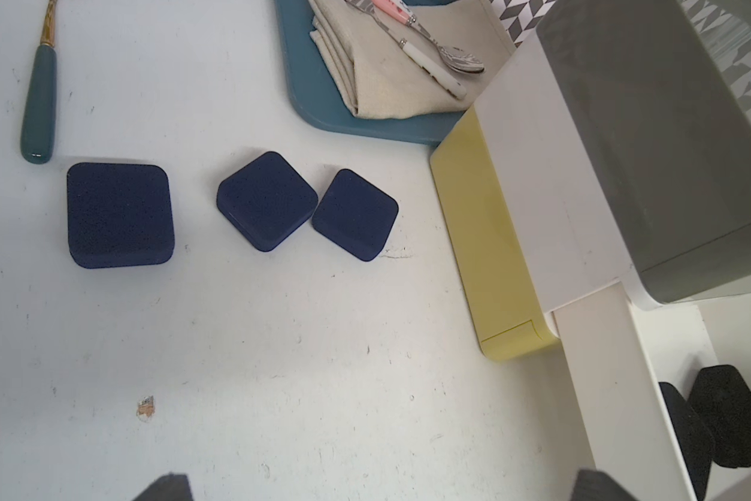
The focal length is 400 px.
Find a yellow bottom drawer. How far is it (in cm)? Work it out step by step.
Location: (487, 243)
Opposite edges: (445, 139), (523, 355)
Size in the image = √((523 - 445)² + (355 - 139)²) = 230 px
True size ≈ 18.8 cm
Depth = focal length · true size / size in the image = 400 · 18.8 / 230 = 32.7 cm
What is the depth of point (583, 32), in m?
0.250
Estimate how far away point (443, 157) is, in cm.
37.7
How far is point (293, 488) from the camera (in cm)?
25.1
